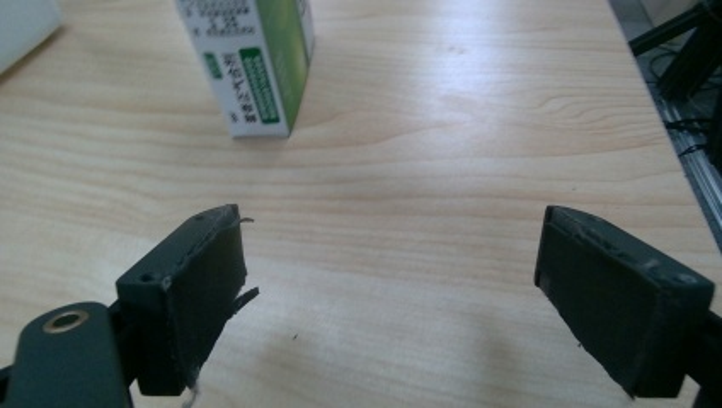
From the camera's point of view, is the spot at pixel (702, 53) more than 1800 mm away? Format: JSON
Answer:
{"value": false}
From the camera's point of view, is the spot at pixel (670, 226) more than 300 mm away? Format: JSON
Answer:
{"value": false}
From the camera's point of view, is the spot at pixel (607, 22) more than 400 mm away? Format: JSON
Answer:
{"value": false}
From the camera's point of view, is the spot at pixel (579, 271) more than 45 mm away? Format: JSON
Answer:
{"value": true}
